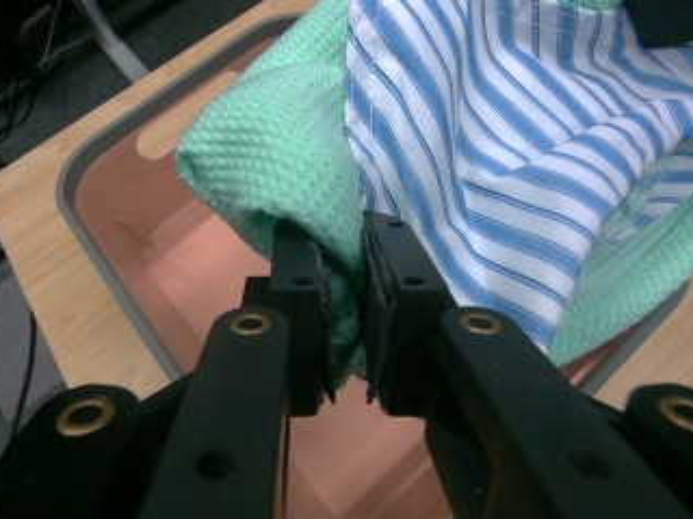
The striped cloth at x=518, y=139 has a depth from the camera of 5.2 inches.
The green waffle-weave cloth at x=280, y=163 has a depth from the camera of 3.7 inches.
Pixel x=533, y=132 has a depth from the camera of 5.2 inches.
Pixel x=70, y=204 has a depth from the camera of 9.6 inches.
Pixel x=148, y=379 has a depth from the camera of 11.1 inches.
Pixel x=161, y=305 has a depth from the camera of 10.5 inches.
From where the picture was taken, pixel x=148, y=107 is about 10.8 inches away.
